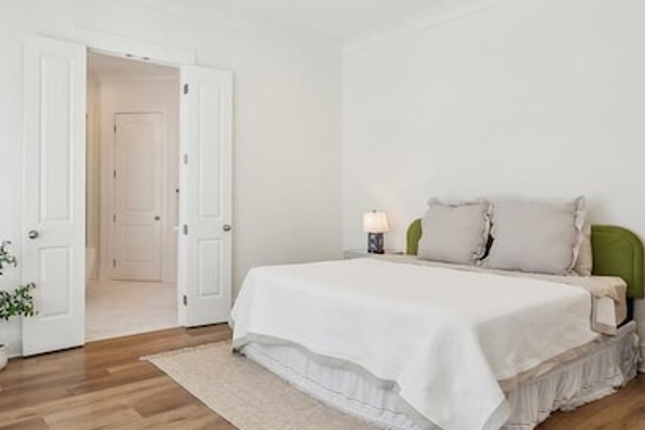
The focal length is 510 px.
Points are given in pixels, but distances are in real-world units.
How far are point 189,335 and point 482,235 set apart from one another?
97.7 inches

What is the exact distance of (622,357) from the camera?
340 cm

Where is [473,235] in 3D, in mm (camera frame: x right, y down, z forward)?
(1149, 152, 4062)

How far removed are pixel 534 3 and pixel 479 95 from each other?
81 cm

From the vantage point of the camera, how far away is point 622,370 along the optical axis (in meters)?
3.38

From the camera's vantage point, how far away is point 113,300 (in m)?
5.43

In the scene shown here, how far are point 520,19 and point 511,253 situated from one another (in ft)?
6.22

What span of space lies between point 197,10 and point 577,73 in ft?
10.2

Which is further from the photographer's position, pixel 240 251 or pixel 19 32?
pixel 240 251

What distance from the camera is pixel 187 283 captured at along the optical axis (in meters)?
4.41

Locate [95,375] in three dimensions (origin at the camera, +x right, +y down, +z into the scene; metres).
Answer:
(-1.46, 1.02, 3.19)

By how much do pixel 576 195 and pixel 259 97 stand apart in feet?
9.42

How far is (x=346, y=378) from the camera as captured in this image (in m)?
2.81

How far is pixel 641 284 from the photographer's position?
3570 mm

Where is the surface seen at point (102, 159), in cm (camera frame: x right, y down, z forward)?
(-310, -78, 686)

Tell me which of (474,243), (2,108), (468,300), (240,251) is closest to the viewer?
(468,300)

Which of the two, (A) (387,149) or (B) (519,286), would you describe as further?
(A) (387,149)

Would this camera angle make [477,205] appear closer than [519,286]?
No

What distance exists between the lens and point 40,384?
118 inches

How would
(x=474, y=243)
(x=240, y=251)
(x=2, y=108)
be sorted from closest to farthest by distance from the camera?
1. (x=2, y=108)
2. (x=474, y=243)
3. (x=240, y=251)

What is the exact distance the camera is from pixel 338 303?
2855 millimetres

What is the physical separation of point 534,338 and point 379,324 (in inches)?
29.9

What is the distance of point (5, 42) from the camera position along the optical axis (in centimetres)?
338
